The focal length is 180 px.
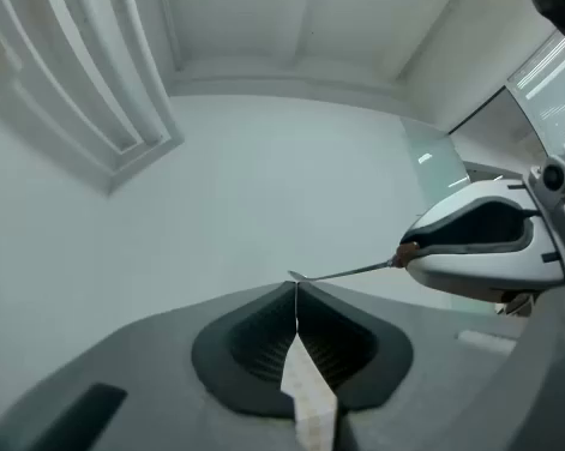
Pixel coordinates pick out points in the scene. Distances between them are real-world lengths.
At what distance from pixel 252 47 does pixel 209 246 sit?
6.883ft

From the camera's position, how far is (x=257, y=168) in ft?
3.759

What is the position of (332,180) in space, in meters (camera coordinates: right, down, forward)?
(0.347, -0.306, 1.183)

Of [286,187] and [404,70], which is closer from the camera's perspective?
[286,187]

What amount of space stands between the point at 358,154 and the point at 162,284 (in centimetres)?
159.5

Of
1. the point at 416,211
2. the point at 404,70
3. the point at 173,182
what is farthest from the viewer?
the point at 404,70

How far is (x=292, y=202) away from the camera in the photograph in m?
1.127

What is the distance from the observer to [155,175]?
3.506 ft

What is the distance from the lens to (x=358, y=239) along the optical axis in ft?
3.687

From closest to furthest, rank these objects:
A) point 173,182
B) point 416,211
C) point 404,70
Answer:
point 173,182 < point 416,211 < point 404,70

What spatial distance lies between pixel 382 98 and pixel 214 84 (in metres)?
1.926

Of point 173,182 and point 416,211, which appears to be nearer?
point 173,182

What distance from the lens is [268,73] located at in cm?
148.9

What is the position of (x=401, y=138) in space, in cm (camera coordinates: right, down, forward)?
(109.8, -77.8, 134.0)

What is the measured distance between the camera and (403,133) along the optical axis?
4.456 feet

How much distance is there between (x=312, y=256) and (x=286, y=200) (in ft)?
1.232

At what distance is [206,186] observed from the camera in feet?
3.582

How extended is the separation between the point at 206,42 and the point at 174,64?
0.421 metres

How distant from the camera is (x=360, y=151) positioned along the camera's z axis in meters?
1.256

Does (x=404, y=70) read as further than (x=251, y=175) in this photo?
Yes

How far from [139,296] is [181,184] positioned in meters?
0.744

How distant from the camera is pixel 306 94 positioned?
150.5cm

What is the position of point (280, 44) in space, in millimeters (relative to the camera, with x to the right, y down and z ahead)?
(-64, -1933, 1381)
